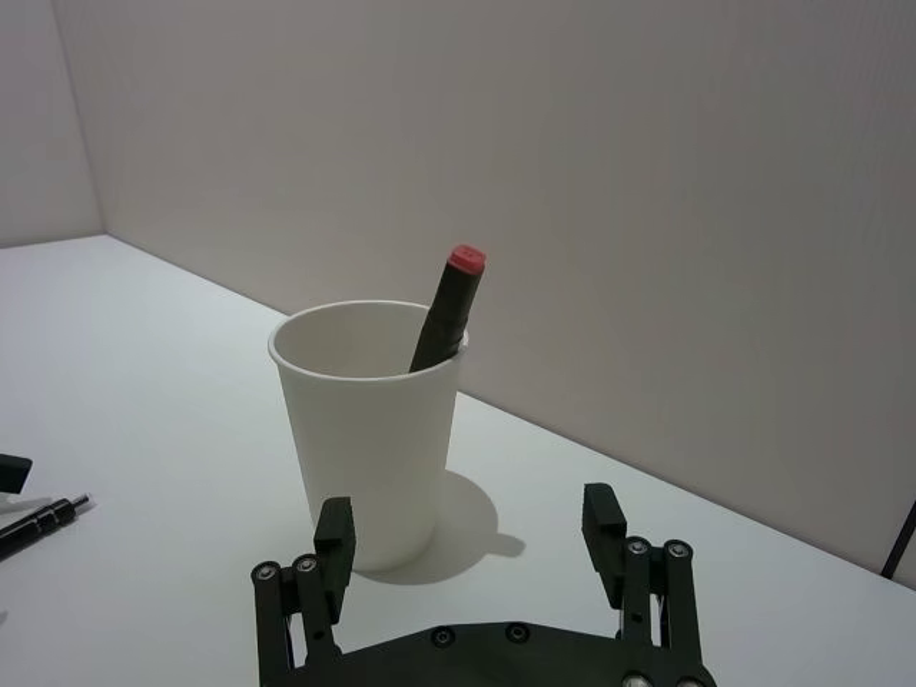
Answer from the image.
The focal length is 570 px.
How broad is the pen at pixel (447, 318)? I need it in centimeters.

1.5cm

Depth to the white paper cup, please. I need it in centimeters.

22.5cm

What's your best estimate of how long the pen at pixel (447, 318) is? I need it in centimeters.

5.3cm

